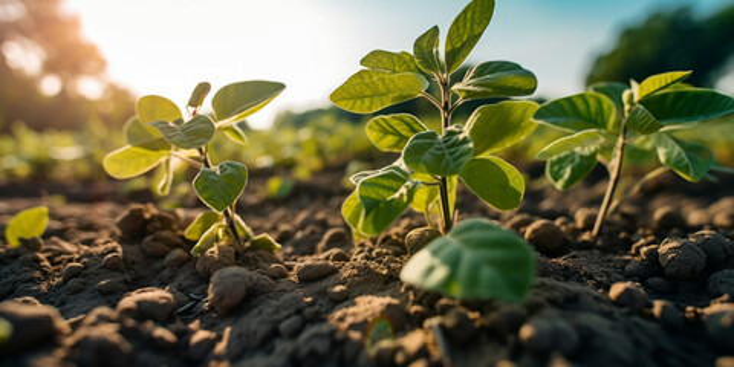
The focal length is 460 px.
bigger one? the heart-shaped leaf located at x=474, y=263 vs the stone on soil located at x=147, y=305 the heart-shaped leaf
I'm curious how long the plant stem located at x=442, y=129 is. Use cm. ~9.2cm
what length is the thin stem located at x=612, y=175
Use cm. ~8.9cm
Verify: width of the small sprout located at x=193, y=149 > 6cm? Write 1 for yes and 0 for no. 1
Estimate the camera's range to the stone on soil located at x=147, y=305. Use cm. ~23.8cm
